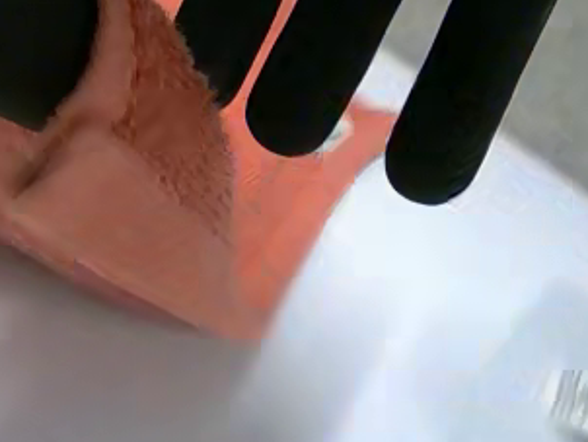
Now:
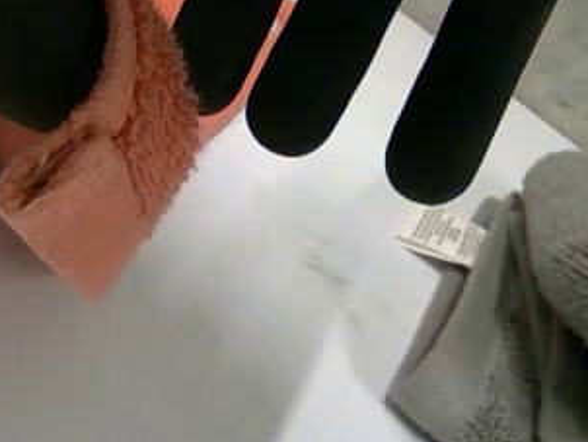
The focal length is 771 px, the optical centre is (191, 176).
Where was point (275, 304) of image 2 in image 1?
out of view
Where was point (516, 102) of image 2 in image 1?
out of view
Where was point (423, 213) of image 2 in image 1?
[560, 377]
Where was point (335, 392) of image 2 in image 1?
out of view
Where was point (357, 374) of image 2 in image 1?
out of view
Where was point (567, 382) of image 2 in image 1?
out of view
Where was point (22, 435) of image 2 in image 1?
out of view
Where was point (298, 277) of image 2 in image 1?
out of view
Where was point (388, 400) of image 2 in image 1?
out of view
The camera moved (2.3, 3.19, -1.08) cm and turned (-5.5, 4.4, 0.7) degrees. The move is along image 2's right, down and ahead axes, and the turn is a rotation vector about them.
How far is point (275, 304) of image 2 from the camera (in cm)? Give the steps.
In image 1: out of view, so can't triangulate
Estimated depth ≈ 23.2 cm
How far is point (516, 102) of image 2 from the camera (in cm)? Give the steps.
In image 1: out of view, so can't triangulate
Estimated depth ≈ 57.8 cm
